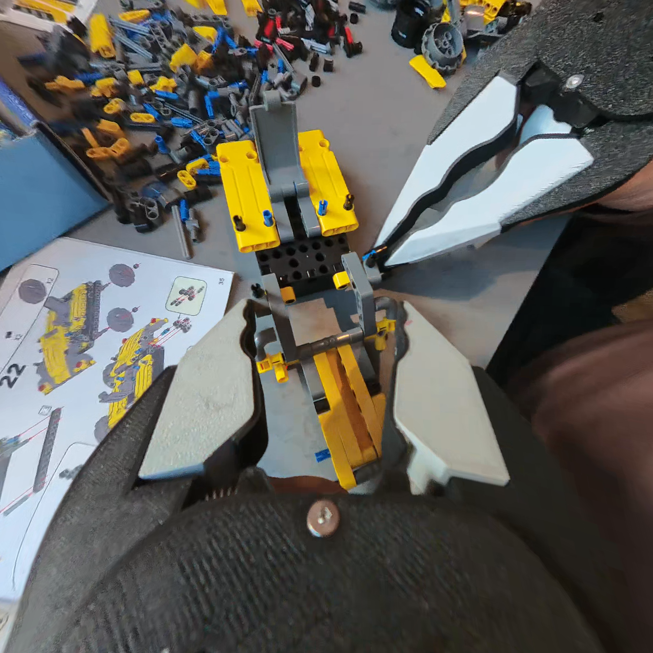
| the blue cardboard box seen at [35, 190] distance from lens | 144 millimeters |
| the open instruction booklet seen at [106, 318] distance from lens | 163 millimeters |
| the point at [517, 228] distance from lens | 221 millimeters |
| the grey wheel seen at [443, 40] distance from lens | 241 millimeters |
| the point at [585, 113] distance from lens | 120 millimeters |
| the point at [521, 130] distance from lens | 157 millimeters |
